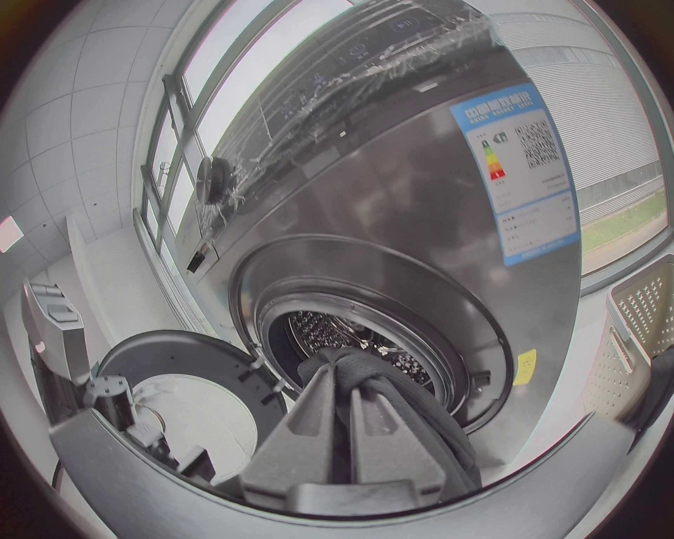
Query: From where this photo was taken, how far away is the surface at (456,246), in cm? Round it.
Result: 11 cm
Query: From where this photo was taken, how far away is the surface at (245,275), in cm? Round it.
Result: 24 cm
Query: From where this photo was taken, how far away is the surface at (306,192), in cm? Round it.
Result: 14 cm
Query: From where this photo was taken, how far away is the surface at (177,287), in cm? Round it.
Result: 262 cm
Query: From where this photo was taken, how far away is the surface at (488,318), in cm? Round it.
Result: 12 cm
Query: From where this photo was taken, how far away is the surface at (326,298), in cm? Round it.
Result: 19 cm
